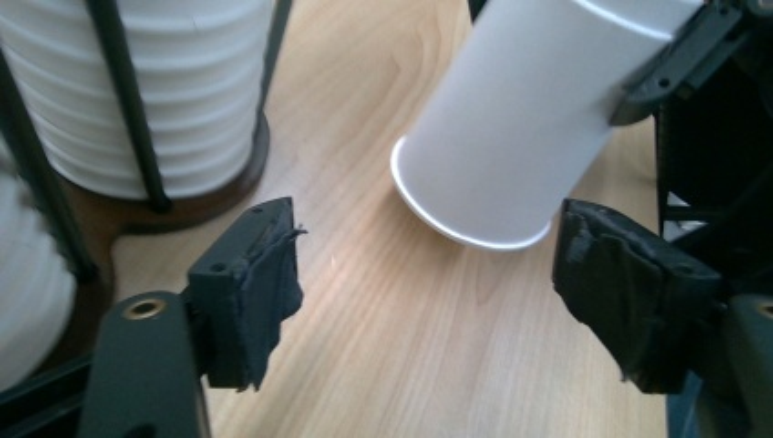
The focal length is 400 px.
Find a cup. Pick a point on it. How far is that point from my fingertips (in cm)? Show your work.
Where the fingertips would meet: pixel (420, 245), depth ≈ 11.4 cm
Cup: pixel (520, 117), depth ≈ 15.1 cm
Ahead = object depth - fingertip depth = 15.1 - 11.4 = 3.7 cm
Right of the fingertips ≈ 4.1 cm
Down from the fingertips ≈ -4.6 cm
Straight-line distance = √(ahead² + right² + down²) = √(3.7² + 4.1² + (-4.6)²) = 7.2 cm
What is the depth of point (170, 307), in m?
0.066
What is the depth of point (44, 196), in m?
0.105
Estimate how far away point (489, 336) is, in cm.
20.9
